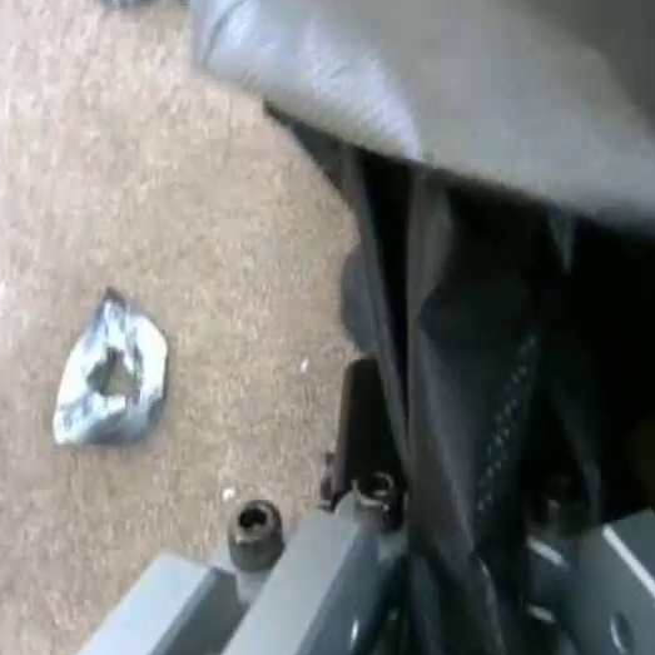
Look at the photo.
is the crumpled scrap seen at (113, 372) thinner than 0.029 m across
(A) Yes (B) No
(B) No
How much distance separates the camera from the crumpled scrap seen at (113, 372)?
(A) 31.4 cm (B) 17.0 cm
(A) 31.4 cm
